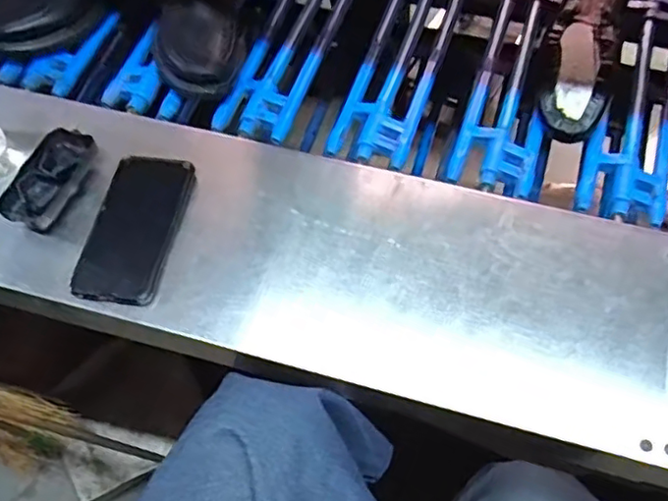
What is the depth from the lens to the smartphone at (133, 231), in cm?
58.6
